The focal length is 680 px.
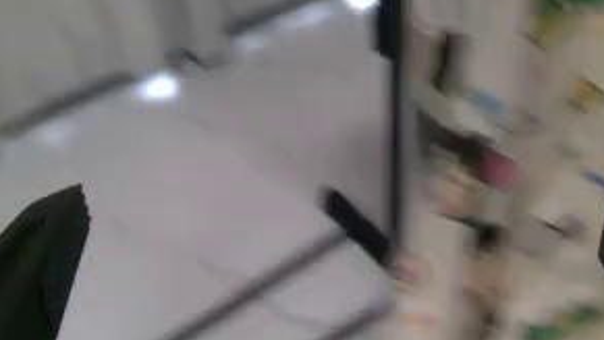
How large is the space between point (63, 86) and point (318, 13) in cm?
67.2

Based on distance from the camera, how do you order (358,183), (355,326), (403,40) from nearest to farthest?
(403,40)
(355,326)
(358,183)

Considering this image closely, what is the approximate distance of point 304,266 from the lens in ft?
3.865

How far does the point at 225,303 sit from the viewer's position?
3.709 ft

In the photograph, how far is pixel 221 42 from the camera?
5.323ft

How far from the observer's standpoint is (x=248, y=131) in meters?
1.467

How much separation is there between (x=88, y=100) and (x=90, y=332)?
637 mm

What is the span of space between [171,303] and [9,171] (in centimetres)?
52.4

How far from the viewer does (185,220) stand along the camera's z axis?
1.279 meters

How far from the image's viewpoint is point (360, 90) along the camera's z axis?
1.550 meters

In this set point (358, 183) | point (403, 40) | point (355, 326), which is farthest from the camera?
point (358, 183)

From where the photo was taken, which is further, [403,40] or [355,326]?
[355,326]

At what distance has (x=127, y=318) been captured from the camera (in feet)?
3.684

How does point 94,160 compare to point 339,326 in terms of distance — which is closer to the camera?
point 339,326

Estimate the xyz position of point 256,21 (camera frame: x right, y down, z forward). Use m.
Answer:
(-0.114, -0.372, 1.738)

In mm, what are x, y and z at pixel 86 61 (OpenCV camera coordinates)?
(-488, -244, 1541)

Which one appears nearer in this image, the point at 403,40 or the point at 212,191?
the point at 403,40

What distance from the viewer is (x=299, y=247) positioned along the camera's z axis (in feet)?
3.985

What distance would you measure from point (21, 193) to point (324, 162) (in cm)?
61.9

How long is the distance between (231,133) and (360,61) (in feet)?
1.246

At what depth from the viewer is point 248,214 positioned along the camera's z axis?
50.56 inches

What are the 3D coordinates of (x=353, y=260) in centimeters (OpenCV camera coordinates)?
(9.3, 16.1, 118.3)

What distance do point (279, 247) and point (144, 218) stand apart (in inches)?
10.85
